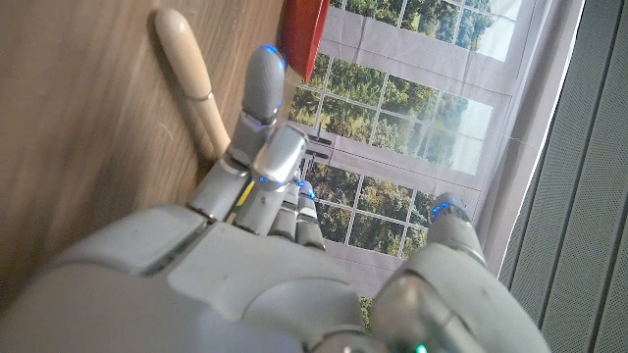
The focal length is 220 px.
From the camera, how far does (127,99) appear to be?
4.18 inches

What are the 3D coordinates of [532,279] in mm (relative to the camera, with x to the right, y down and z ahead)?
(1229, 506, 1257)

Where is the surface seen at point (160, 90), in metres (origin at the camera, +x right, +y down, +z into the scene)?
(-0.090, -0.050, 0.126)

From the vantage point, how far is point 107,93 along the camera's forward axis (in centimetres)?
9.6

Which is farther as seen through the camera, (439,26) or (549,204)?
(549,204)

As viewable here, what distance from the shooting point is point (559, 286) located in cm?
114.3

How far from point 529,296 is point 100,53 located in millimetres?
1854

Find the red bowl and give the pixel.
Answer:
(303, 35)

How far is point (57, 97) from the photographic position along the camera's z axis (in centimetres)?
7.8

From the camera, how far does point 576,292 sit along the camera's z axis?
1081 mm

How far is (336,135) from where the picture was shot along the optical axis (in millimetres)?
746

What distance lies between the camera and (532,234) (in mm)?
1306

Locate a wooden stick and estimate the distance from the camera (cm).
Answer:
(191,72), 12.5 cm

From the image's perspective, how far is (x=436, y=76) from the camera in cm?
75.8

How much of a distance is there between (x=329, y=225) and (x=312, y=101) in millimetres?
391

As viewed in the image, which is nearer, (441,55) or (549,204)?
(441,55)

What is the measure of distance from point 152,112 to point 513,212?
1032mm

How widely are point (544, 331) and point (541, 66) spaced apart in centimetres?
123.9

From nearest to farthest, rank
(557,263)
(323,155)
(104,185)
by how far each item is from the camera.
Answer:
(104,185), (323,155), (557,263)
